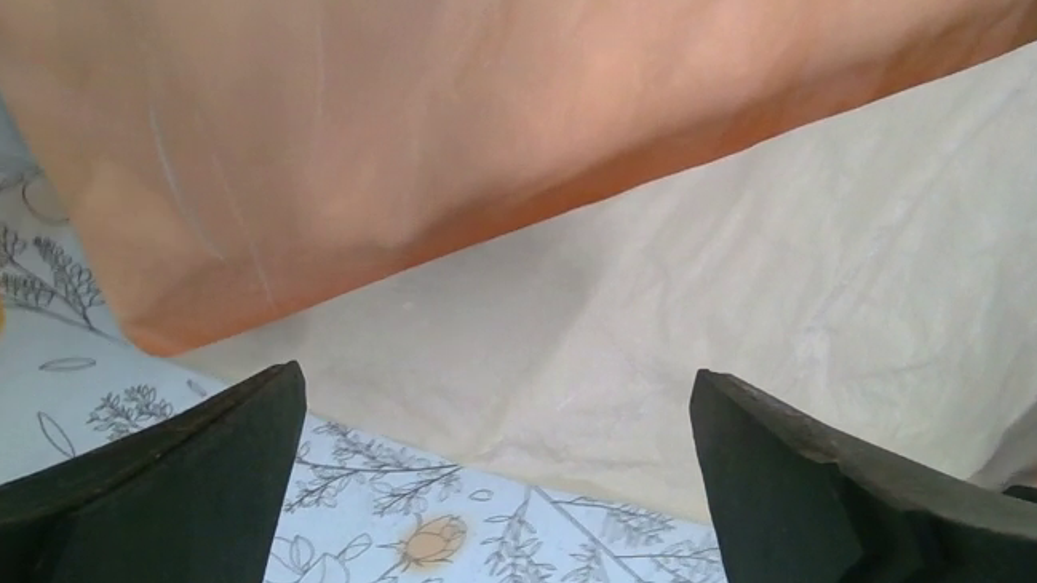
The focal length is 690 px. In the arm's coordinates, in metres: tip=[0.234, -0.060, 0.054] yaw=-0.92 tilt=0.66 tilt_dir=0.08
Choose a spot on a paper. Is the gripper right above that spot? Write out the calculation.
Paper: at (865, 265)
Where the gripper would land: (436, 320)
Offset right in the image ≈ 0.147 m
Offset up in the image ≈ 0.004 m
Image right, in the arm's axes = (cos(yaw), sin(yaw)) = (cos(-0.92), sin(-0.92)) = (0.606, -0.796)
Image up, in the arm's axes = (-sin(yaw), cos(yaw)) = (0.796, 0.606)
Move = offset right · image right + offset up · image up = 0.147 · (0.606, -0.796) + 0.004 · (0.796, 0.606) = (0.092, -0.115) m
Target = tip + move = (0.234, -0.060) + (0.092, -0.115) = (0.326, -0.175) m
Distance to move = √(0.092² + (-0.115)²) = 0.147 m
Lined up (within 0.02 m)? 0.147 ≥ 0.02, so no
